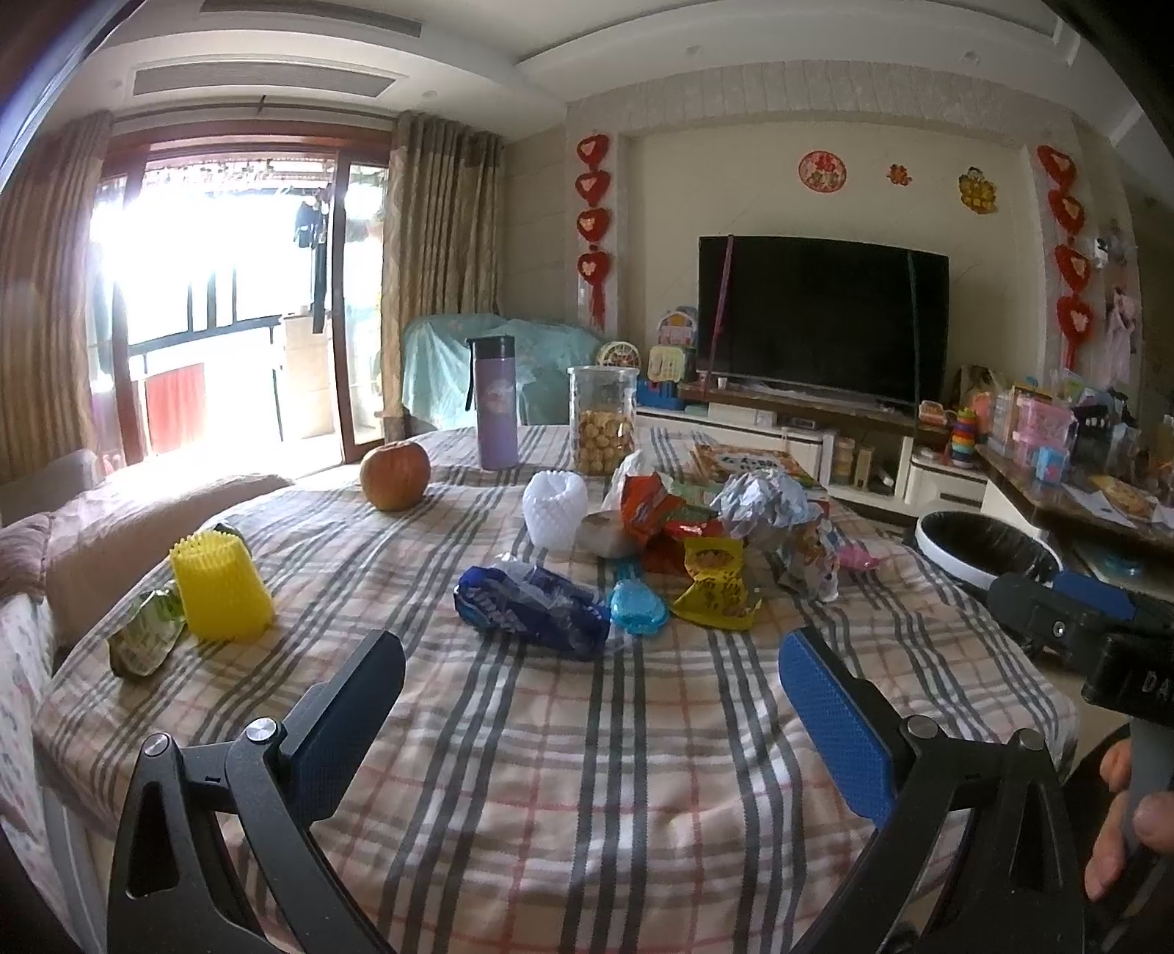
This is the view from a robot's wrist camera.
- Which is further off, the blue wrapper at 511,597 or the plaid cloth?
- The blue wrapper.
- Test: the blue wrapper at 511,597 width greater than 10 cm? Return a boolean.
- False
- How long is it, the blue wrapper at 511,597?
- 10 cm.
